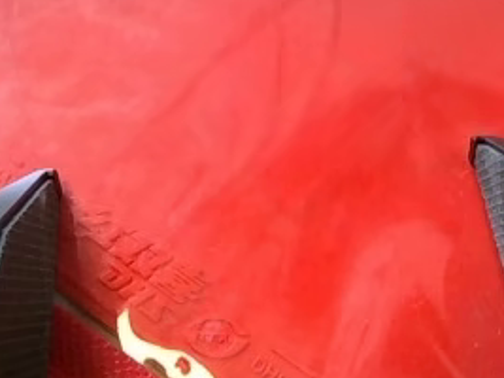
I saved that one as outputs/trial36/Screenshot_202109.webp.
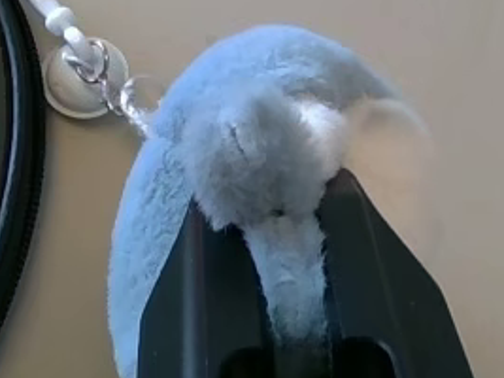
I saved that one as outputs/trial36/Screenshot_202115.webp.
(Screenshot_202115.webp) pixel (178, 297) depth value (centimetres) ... 10
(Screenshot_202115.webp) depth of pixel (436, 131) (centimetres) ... 23
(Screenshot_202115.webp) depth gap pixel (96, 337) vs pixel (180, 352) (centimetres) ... 9
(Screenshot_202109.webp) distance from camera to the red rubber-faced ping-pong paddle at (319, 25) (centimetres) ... 14
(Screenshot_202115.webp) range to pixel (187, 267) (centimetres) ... 10
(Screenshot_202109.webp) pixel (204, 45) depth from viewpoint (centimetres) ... 14
